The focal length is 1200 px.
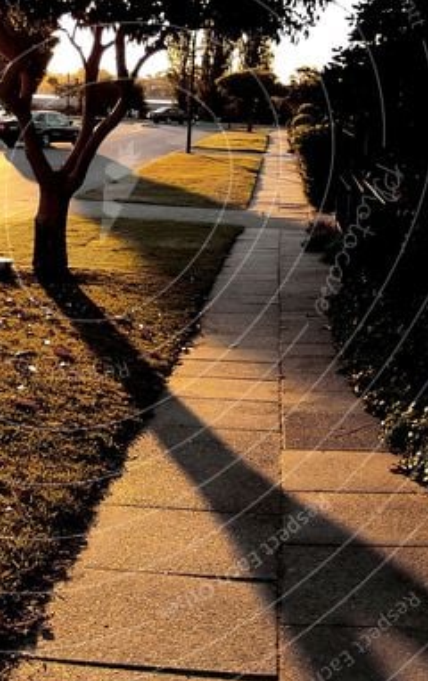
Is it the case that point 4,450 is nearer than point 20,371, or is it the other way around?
point 4,450

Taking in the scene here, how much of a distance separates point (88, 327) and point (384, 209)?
2812 millimetres

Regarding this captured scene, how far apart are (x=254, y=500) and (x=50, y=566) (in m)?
1.30

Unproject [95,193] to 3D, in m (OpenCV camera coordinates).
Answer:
(-2.77, -3.44, 27.72)

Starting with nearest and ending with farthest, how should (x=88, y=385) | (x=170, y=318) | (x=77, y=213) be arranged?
(x=88, y=385) → (x=170, y=318) → (x=77, y=213)

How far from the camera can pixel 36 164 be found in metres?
13.3

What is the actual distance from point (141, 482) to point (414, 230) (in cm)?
354

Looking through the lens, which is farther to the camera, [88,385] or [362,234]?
[362,234]

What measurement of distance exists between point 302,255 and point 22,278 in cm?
514

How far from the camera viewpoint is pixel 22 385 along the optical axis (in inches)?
322

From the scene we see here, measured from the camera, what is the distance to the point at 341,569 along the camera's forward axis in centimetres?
517

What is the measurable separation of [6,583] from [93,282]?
28.8 feet

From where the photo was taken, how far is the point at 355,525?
578 centimetres

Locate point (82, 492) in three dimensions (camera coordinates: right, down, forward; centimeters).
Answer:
(-66, 77, 608)

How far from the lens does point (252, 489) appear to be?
6.24 metres

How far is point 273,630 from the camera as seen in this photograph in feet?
14.9

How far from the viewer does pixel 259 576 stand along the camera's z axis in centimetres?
508

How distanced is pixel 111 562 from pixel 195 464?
158cm

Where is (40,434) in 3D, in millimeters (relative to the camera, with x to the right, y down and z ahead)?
(-1023, 549, 7034)

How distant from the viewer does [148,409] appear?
7.94 metres

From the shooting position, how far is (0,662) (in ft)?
13.7

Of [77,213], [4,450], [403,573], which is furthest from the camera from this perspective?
[77,213]
